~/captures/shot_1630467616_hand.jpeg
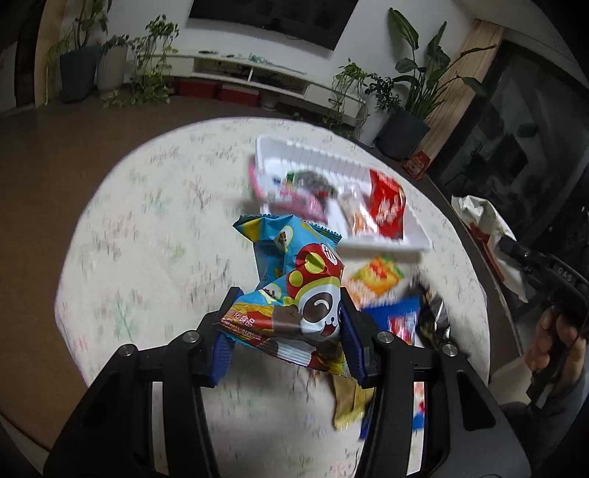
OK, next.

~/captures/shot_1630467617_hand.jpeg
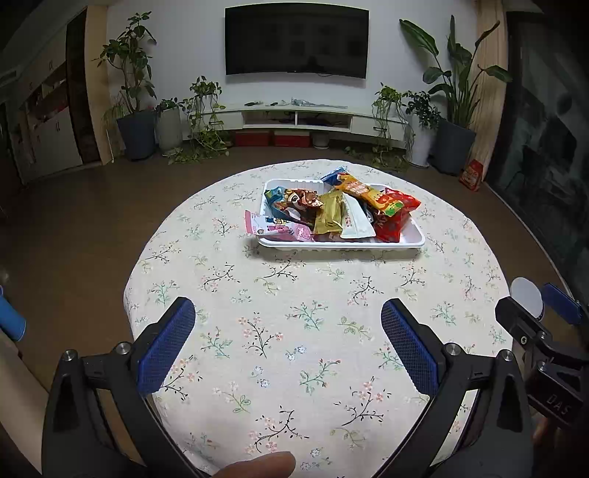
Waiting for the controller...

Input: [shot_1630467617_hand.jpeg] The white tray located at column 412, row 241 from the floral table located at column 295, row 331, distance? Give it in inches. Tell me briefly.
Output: Approximately 10.0 inches.
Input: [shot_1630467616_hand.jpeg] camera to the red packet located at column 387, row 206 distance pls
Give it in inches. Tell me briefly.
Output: Roughly 12.3 inches from the viewpoint.
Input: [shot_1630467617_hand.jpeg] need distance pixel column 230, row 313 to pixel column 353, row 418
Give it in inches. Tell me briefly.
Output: 7.5 inches
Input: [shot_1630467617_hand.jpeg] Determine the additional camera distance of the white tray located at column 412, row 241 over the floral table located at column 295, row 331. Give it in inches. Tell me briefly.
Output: About 4.0 inches further away.
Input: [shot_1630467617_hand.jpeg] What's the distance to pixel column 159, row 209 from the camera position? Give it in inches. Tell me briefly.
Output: About 52.9 inches from the camera.
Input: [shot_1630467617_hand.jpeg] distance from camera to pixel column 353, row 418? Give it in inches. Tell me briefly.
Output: 6.6 inches.
